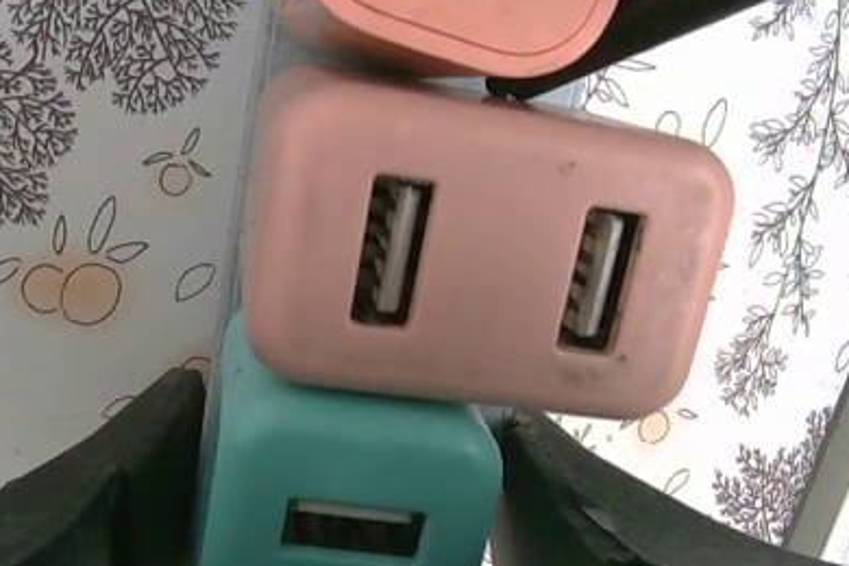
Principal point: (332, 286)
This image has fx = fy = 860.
Position of the teal two-port plug w.r.t. the fingertips, camera axes x right, y down, z forward, in cm. Answer: (0.0, 0.3, -6.2)
Report the 3D vector pointing from the gripper's fingertips to the pink charger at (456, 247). Axes: x right, y down, z forward. Units: cm. Answer: (1.0, -2.2, -7.3)
